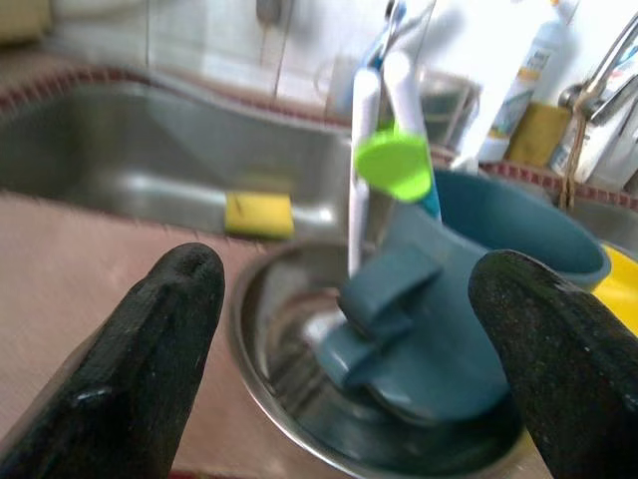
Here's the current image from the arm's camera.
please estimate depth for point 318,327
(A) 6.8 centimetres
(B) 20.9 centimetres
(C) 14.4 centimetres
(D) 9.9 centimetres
(B)
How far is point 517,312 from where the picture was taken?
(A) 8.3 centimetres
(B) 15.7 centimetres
(A)
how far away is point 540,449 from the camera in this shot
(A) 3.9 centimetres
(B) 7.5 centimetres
(B)
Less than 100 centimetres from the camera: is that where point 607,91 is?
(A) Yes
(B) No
(A)
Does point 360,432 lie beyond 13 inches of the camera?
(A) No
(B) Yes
(A)
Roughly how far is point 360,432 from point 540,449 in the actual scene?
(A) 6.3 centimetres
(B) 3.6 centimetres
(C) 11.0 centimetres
(C)
